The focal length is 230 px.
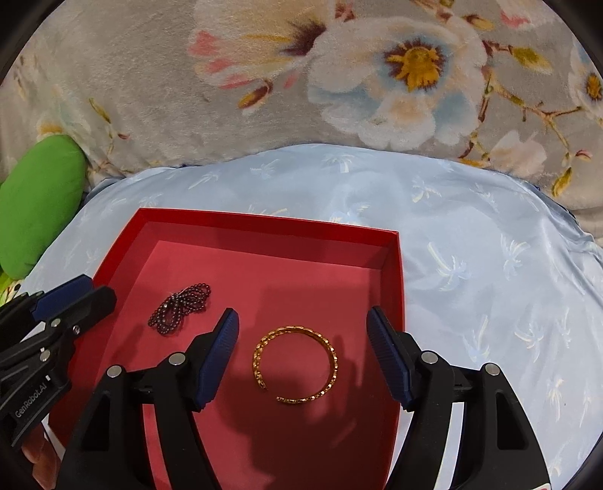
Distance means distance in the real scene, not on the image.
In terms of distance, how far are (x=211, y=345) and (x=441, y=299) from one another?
0.171 meters

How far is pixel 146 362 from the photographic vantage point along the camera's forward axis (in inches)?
5.71

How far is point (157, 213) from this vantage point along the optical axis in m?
0.192

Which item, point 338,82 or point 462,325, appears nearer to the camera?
point 462,325

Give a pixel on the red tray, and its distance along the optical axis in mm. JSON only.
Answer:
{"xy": [263, 221], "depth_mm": 177}

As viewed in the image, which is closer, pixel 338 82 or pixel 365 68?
pixel 365 68

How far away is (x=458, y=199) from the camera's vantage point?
0.196m

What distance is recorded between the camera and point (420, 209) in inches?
7.69

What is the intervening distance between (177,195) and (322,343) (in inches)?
9.84

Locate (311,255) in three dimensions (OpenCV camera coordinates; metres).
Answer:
(0.007, 0.002, 0.194)

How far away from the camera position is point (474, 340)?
141 mm

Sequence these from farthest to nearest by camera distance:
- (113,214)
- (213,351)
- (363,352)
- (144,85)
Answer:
(113,214) → (144,85) → (363,352) → (213,351)

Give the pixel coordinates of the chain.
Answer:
(179,308)

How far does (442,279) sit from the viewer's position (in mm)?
174

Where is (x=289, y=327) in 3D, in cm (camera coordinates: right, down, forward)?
(-1.0, 5.3, 16.2)

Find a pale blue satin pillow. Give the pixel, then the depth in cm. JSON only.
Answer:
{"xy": [470, 234], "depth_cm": 18.0}

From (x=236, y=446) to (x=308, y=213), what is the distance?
0.647 ft

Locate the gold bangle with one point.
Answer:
(296,363)

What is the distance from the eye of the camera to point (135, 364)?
143 millimetres

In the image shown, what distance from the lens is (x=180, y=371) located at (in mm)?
66

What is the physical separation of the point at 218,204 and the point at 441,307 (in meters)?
0.238
